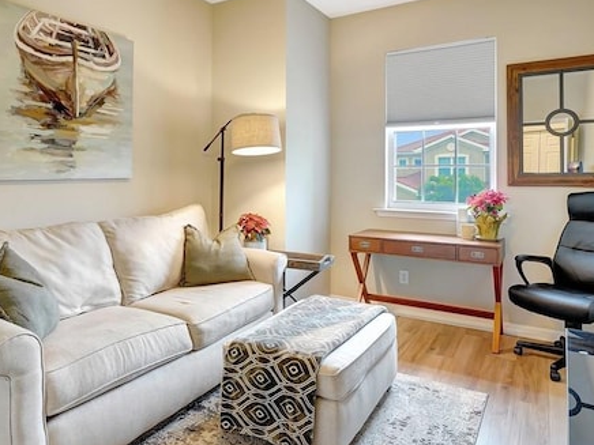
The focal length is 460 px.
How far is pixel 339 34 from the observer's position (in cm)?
420

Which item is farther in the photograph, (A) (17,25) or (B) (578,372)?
(A) (17,25)

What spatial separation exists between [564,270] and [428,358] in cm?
108

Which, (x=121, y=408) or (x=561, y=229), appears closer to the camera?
(x=121, y=408)

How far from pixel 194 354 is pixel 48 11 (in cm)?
210

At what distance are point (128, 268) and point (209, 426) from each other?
3.20 feet

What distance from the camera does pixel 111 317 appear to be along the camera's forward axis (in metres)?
2.15

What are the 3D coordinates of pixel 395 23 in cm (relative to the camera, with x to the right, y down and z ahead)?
(84, -171, 395)

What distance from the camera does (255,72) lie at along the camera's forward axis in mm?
3631

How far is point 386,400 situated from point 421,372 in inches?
20.0

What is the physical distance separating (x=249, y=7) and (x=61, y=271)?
2578mm

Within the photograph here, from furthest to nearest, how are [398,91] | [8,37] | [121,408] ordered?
[398,91], [8,37], [121,408]

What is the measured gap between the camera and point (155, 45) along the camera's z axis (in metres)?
3.24

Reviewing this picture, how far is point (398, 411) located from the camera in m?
2.41

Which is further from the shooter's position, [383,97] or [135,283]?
[383,97]

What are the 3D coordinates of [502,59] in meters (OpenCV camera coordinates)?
(1.55, -1.25, 3.60)

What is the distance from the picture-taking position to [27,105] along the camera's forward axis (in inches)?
93.2

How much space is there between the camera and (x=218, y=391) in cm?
257

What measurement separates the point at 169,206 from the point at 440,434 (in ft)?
7.71

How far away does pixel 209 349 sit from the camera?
2374 millimetres

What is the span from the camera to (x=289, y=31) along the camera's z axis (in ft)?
11.6

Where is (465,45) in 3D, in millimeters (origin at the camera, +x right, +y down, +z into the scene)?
(1333, -1421, 3737)

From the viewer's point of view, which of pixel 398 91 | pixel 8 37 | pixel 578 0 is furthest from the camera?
pixel 398 91
